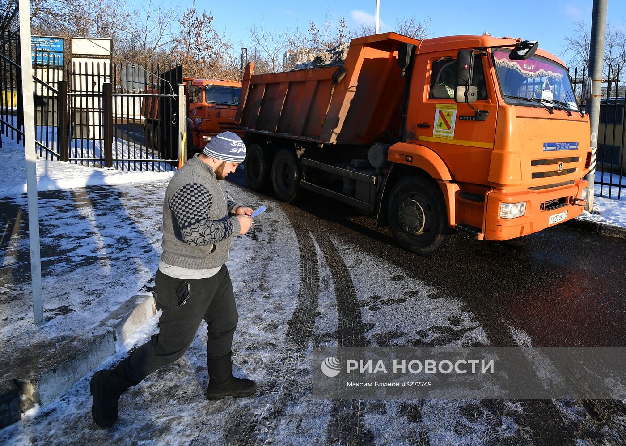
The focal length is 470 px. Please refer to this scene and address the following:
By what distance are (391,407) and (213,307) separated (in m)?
1.32

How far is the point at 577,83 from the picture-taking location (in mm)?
9703

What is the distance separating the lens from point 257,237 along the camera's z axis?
6.95 metres

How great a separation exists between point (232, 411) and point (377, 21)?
21.4 m

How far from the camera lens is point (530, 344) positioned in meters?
3.92

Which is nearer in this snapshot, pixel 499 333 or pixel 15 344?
pixel 15 344

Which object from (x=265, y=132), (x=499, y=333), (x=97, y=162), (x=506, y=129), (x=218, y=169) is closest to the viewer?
(x=218, y=169)

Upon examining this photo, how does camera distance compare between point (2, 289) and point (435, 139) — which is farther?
point (435, 139)

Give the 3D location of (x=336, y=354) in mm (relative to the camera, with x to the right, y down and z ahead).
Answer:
(181, 1031, 3713)

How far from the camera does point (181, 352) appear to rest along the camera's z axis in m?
2.83

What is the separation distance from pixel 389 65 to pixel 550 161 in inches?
113

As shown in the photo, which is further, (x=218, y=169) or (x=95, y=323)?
(x=95, y=323)

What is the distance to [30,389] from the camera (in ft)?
9.48

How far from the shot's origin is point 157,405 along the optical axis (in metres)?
3.01

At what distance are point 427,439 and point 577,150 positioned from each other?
4786mm

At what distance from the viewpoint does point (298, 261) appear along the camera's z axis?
5.93m

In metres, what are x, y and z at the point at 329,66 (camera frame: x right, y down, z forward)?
(0.28, -2.72, 8.19)

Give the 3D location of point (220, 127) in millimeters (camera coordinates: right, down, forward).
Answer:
(-2752, -2832, 14086)

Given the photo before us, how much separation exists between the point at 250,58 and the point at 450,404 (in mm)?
34390

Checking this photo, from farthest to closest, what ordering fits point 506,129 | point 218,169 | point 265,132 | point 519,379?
point 265,132 > point 506,129 > point 519,379 > point 218,169

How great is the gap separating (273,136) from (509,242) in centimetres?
491

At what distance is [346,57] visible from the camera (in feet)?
24.3

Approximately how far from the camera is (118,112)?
88.6 feet
